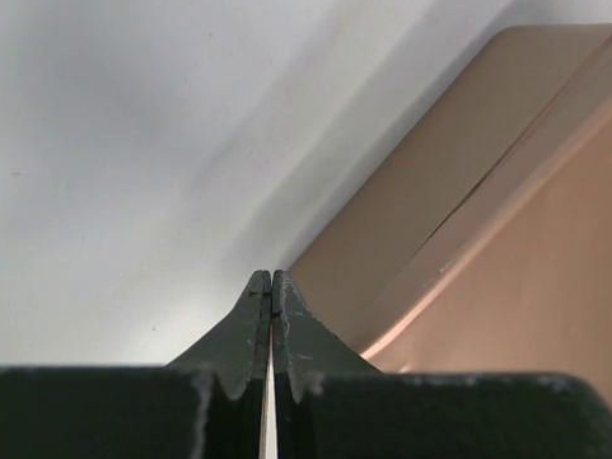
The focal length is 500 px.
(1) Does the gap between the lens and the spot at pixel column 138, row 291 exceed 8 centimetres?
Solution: yes
